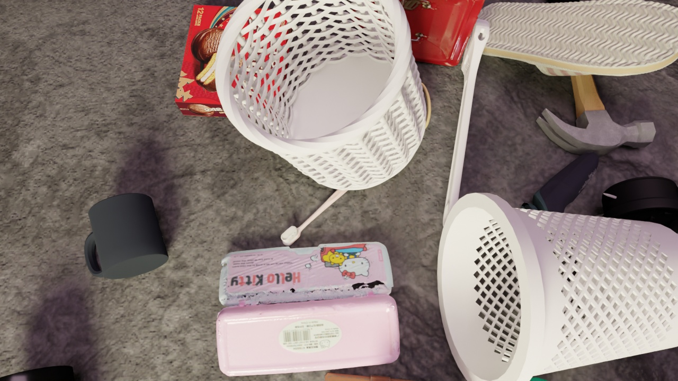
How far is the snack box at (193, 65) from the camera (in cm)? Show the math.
Opposite edges: (211, 5), (199, 116)
Physical size ≈ 15.2 cm
Size in the image = √((211 − 199)² + (116 − 5)²) = 112 px
Focal length ≈ 490 px
Depth = focal length × physical size ÷ size in the image = 490 × 15.2 ÷ 112 = 66.5 cm
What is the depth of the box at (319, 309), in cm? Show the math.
Opposite edges: (216, 319), (399, 319)
Physical size ≈ 20.5 cm
Size in the image = 399 − 216 = 183 px
Depth = focal length × physical size ÷ size in the image = 490 × 20.5 ÷ 183 = 54.9 cm
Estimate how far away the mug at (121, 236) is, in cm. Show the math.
Opposite edges: (126, 193), (126, 278)
Physical size ≈ 9.9 cm
Size in the image = 278 − 193 = 85 px
Depth = focal length × physical size ÷ size in the image = 490 × 9.9 ÷ 85 = 57.1 cm
